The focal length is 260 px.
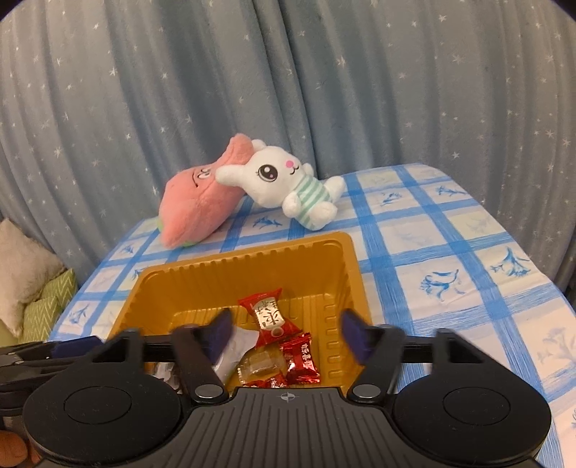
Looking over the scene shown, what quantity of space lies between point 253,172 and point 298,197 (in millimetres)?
74

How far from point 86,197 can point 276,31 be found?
74.7 centimetres

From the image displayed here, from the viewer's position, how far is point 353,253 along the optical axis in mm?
252

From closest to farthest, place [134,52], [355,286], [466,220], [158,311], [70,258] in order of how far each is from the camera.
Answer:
[355,286] < [158,311] < [466,220] < [134,52] < [70,258]

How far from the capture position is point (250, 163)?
38.6 cm

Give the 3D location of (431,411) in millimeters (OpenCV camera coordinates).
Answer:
(32, 36, 45)

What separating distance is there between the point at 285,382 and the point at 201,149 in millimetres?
619

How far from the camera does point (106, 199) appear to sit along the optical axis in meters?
0.710

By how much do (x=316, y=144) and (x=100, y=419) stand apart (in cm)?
63.6

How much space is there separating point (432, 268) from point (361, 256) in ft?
0.312

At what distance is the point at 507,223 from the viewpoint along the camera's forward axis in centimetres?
73.7

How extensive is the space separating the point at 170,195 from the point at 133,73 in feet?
1.338

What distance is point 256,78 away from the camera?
0.474 m

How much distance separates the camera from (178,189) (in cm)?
43.3

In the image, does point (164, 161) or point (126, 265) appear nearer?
point (126, 265)

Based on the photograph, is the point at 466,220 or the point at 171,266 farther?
the point at 466,220

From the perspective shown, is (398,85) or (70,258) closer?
(398,85)

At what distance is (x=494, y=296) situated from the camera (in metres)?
0.229

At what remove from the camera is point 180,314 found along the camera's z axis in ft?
1.094

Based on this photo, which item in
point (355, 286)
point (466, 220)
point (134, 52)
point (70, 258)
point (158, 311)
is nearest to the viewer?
point (355, 286)

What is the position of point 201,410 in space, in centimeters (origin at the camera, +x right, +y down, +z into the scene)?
(-1.9, 3.5, 4.9)

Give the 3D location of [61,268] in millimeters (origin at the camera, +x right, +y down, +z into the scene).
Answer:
(-968, 80, 850)

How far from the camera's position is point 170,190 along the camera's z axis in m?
0.441
